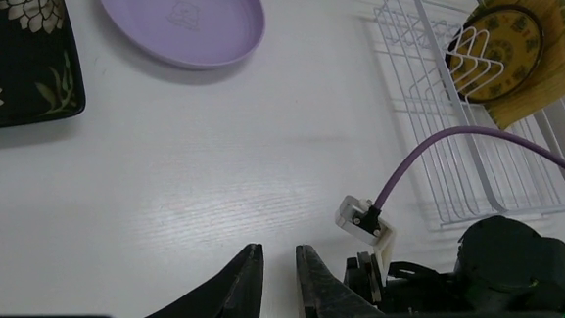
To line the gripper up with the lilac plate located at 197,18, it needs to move 11.3 centimetres left.
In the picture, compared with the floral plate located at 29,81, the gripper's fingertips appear lower.
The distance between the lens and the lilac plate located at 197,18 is 47.9 centimetres.
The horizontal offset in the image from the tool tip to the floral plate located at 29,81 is 24.6 centimetres left.
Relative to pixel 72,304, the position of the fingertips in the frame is higher.
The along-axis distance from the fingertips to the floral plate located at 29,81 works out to 24.4 centimetres.
